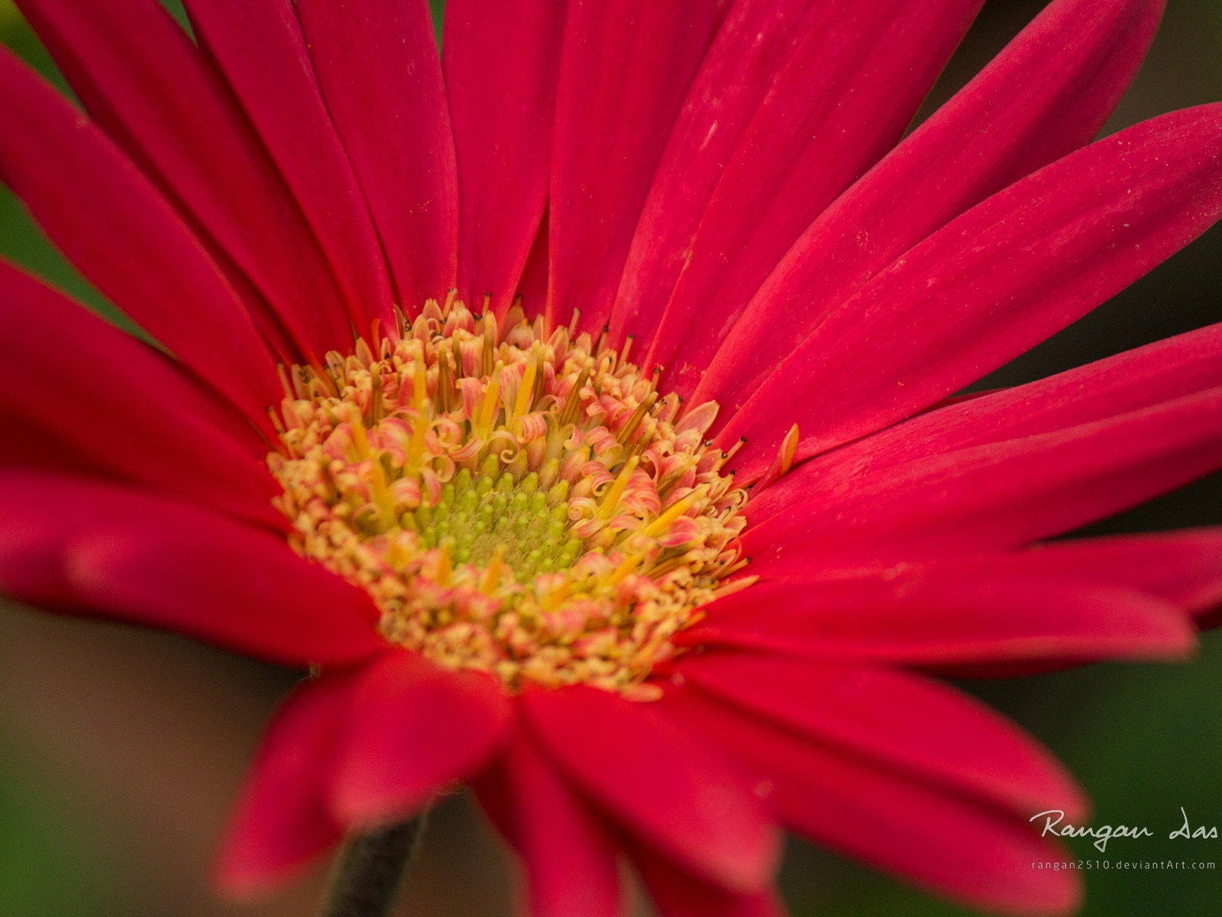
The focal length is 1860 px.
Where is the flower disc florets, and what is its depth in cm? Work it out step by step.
Pixel: (510, 499)
Edges: (282, 403), (737, 587)
Size in the image = sqrt((737 - 282)**2 + (587 - 403)**2) = 491 px
Physical size ~ 3.0 cm
Distance from the camera = focal length * physical size / size in the image = 1860 * 3.0 / 491 = 11.4 cm
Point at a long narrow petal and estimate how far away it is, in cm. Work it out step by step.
Pixel: (946, 617)
Edges: (686, 631), (1188, 620)
Size in the image = sqrt((1188 - 686)**2 + (631 - 620)**2) = 502 px
Physical size ~ 2.4 cm
Distance from the camera = focal length * physical size / size in the image = 1860 * 2.4 / 502 = 8.9 cm
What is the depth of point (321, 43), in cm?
10.9
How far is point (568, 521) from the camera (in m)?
0.119
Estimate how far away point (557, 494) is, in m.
0.121
